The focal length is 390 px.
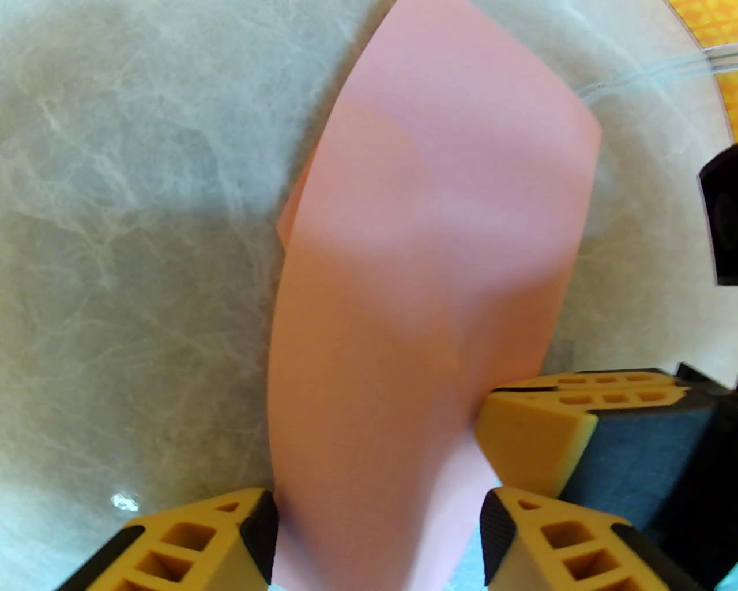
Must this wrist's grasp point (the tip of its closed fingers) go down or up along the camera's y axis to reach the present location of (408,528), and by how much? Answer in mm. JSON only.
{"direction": "down", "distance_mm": 26}

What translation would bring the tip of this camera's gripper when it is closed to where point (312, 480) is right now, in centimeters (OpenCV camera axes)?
(-1.0, 0.0, 0.5)

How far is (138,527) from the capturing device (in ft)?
0.197

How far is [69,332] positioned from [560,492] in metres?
0.127

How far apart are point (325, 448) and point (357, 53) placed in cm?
11.0

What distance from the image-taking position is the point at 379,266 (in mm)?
99

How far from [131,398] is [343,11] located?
4.78 inches

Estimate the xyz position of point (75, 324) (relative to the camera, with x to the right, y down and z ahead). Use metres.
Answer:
(-0.069, 0.003, 0.071)

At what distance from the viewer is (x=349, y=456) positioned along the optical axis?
100 millimetres

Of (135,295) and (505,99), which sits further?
(505,99)

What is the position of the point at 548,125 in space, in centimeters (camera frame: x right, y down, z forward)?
(6.9, -7.0, 12.2)

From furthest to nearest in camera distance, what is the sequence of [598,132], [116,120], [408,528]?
[598,132] → [408,528] → [116,120]

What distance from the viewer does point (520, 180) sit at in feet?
0.383

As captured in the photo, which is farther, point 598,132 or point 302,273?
point 598,132

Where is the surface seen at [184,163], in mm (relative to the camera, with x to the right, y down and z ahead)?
(-43, -35, 78)

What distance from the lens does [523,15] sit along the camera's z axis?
116 millimetres

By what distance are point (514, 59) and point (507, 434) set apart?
13.2 cm

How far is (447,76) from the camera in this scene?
10.3cm

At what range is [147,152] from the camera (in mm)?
74

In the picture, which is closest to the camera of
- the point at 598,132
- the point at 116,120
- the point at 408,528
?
the point at 116,120

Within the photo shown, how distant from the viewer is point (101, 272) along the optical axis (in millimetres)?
73

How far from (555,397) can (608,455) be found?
0.025 meters

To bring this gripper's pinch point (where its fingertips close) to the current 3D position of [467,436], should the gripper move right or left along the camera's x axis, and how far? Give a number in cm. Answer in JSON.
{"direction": "right", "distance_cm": 3.7}

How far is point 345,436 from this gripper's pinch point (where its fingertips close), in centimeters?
1.4

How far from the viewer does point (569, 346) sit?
5.27 inches

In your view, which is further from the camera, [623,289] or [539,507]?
[623,289]
